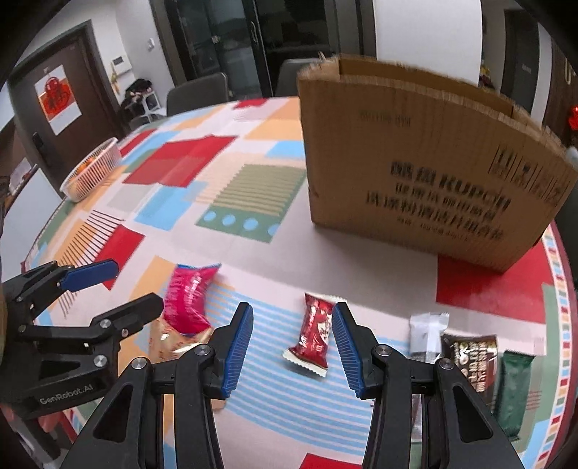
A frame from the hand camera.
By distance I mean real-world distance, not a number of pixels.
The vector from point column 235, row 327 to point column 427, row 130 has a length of 15 cm.
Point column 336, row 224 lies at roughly 22 cm from the camera.
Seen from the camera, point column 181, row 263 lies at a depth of 23 cm.
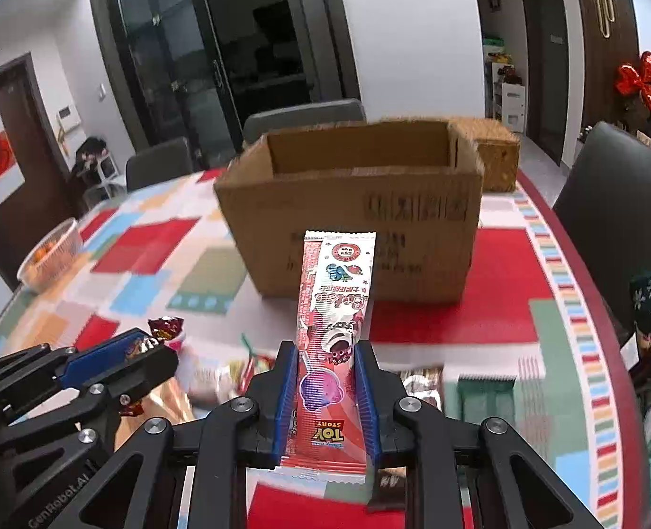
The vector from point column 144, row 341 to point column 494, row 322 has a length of 29 cm.
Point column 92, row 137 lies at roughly 156 cm from the camera.
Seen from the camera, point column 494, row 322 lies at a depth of 25 cm.
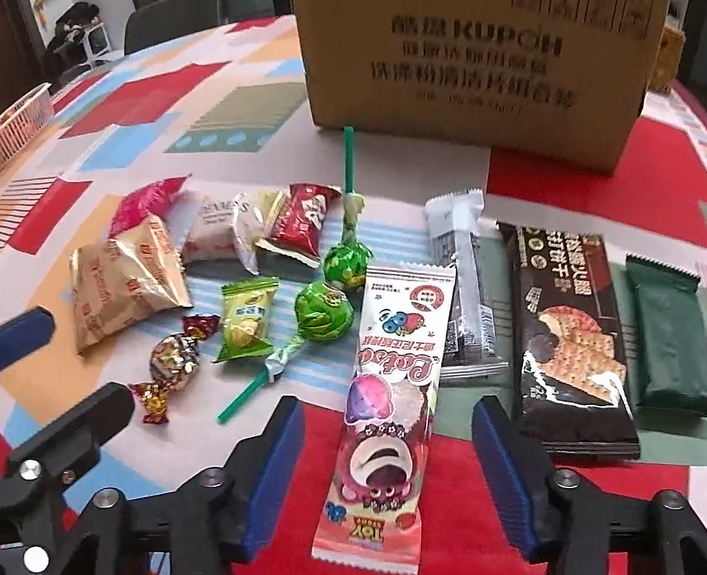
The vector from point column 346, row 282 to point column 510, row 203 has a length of 11 cm.
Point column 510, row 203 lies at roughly 21 cm from the camera.
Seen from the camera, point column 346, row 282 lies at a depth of 17 cm.
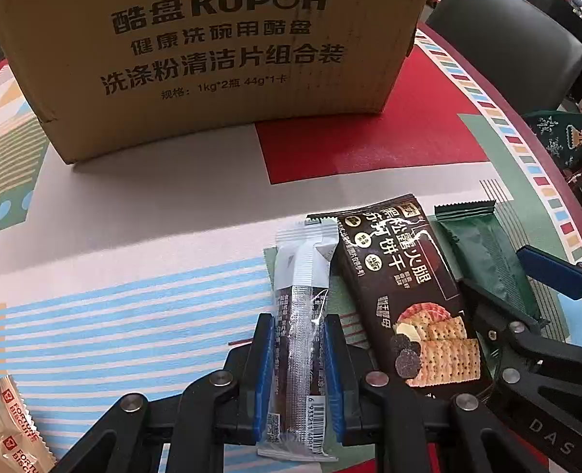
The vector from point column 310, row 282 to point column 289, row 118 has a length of 12 cm.
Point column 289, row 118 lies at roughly 19 cm from the camera.
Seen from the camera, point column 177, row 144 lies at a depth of 17 cm.
